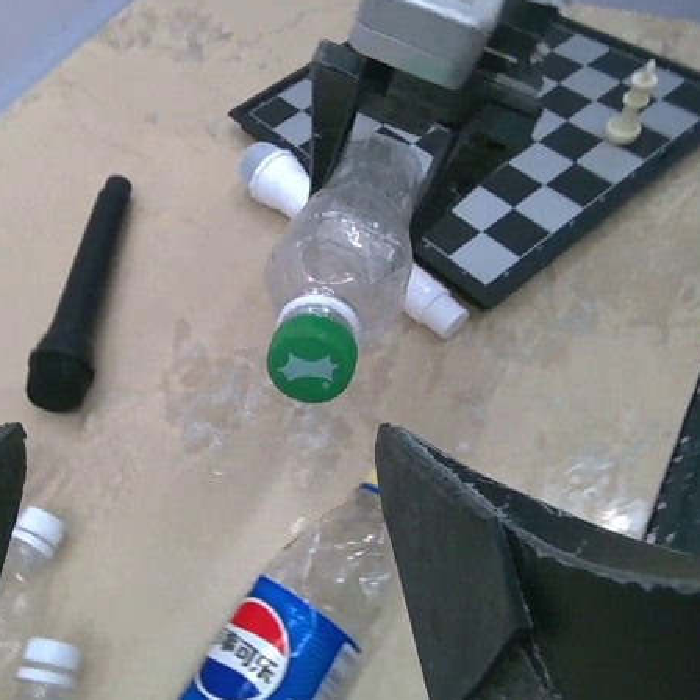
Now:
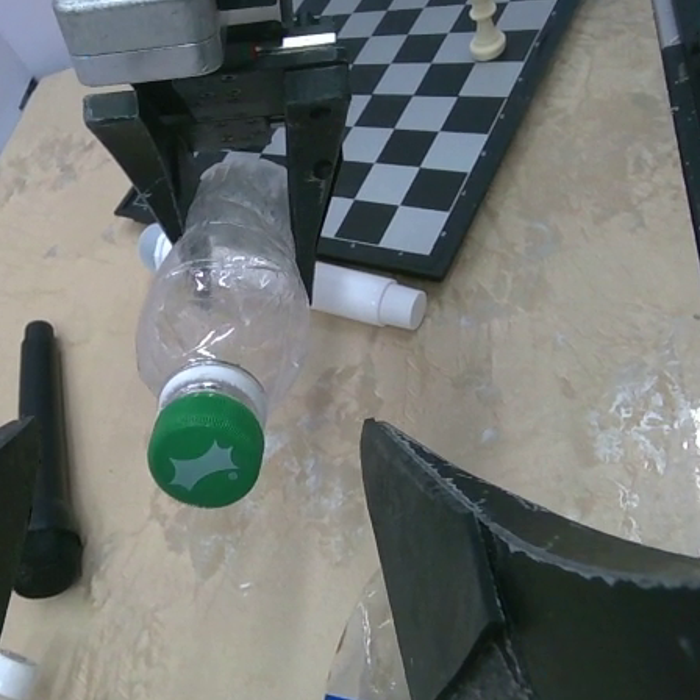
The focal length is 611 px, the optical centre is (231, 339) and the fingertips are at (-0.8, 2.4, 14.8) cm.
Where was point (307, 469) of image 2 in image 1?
[306, 407]
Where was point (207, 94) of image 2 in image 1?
[414, 84]
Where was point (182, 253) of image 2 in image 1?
[339, 202]
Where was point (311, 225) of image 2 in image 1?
[428, 223]
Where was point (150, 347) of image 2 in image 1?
[290, 264]
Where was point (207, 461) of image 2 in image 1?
[315, 367]
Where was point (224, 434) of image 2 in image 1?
[337, 354]
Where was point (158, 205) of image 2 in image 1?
[320, 147]
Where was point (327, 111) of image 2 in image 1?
[501, 148]
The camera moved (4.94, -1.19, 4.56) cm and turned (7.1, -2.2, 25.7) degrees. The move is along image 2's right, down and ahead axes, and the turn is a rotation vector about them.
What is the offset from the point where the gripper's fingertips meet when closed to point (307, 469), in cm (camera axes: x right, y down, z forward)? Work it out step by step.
Same point in image 1: (306, 407)
Lens distortion: small
With the camera's turn undone = (306, 407) rotated by (-7.1, 2.2, -25.7) degrees = (370, 437)
Disparity in x = 370 - 307 = 63 px
Pixels from centre = 370 - 231 = 139 px
Depth = (focal length · move right - pixels from centre · move ahead) / disparity = (611 · 4.94 - 139 · 4.56) / 63 = (3018.34 - 633.84) / 63 = 2384.5 / 63 = 37.8 cm
Right of the camera = (x - centre x) · depth / focal length = (307 - 231) · 37.8 / 611 = 4.7 cm
Down from the camera = (y - centre y) · depth / focal length = (469 - 339) · 37.8 / 611 = 8.0 cm
From the fingertips = (right, down, depth) - fingertips = (4.7, 8.0, 37.8) - (-0.8, 2.4, 14.8) = (5.5, 5.6, 23.0) cm
Between the fingers? no
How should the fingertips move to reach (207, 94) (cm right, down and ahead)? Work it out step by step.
Same point in image 1: (414, 84)
Lens distortion: small
With the camera's turn undone = (414, 84) rotated by (-7.1, 2.2, -25.7) degrees = (322, 109)
Disparity in x = 322 - 207 = 115 px
Pixels from centre = 322 - 231 = 91 px
Depth = (focal length · move right - pixels from centre · move ahead) / disparity = (611 · 4.94 - 91 · 4.56) / 115 = (3018.34 - 414.96) / 115 = 2603.38 / 115 = 22.6 cm
Right of the camera = (x - centre x) · depth / focal length = (207 - 231) · 22.6 / 611 = -0.9 cm
Down from the camera = (y - centre y) · depth / focal length = (94 - 339) · 22.6 / 611 = -9.1 cm
From the fingertips = (right, down, depth) - fingertips = (-0.9, -9.1, 22.6) - (-0.8, 2.4, 14.8) = (-0.1, -11.5, 7.8) cm
Between the fingers? no
